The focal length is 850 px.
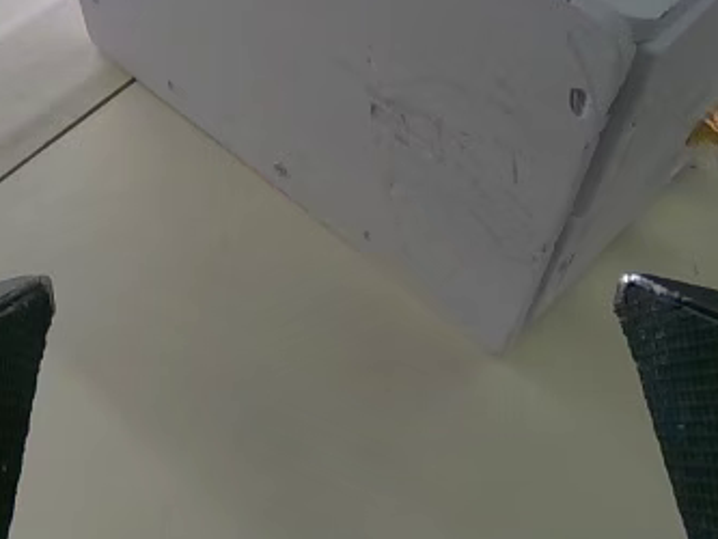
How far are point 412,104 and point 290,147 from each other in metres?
0.07

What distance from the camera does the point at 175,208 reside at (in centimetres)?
27.1

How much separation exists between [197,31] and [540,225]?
11.8 cm

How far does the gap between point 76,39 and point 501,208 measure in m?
0.19

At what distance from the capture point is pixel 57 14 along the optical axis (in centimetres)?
31.9

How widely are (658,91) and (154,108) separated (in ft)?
0.60

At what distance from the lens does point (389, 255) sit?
0.25 meters

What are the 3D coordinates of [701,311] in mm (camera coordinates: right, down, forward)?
(34, 4, 89)

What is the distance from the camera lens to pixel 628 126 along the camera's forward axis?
0.17 metres

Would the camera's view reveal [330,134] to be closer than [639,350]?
No

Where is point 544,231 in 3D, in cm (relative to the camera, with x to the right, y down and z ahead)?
(4.0, -0.9, 19.4)

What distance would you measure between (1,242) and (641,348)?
217mm

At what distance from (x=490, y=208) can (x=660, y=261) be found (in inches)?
3.27

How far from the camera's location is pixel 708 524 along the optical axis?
0.09 meters

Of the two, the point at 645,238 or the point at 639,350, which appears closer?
the point at 639,350

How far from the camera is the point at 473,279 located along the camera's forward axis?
22.9 cm

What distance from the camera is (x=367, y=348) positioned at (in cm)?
24.6

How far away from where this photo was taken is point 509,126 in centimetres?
17.8

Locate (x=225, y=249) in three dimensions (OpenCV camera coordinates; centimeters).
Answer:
(-4.2, -0.7, 26.3)

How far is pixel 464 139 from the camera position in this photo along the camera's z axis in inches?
7.50
